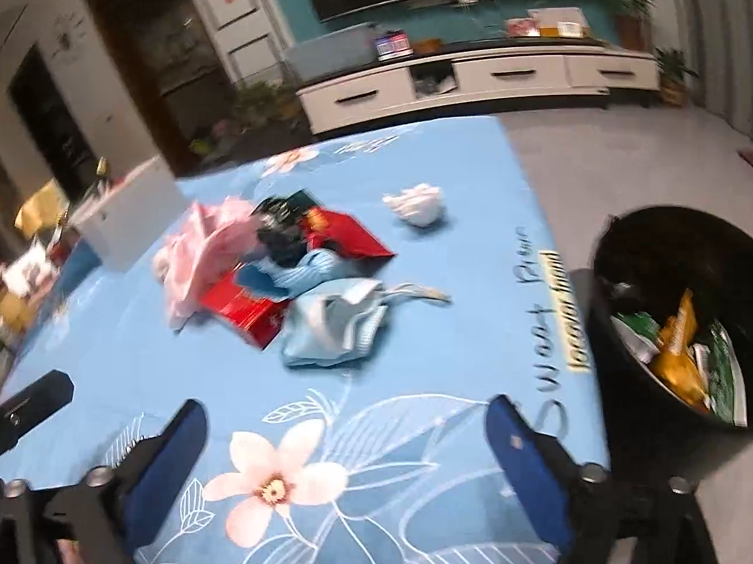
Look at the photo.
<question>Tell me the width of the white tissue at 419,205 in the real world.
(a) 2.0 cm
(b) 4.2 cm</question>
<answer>(b) 4.2 cm</answer>
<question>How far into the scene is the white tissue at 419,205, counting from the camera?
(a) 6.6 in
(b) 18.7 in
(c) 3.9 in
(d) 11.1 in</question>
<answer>(d) 11.1 in</answer>
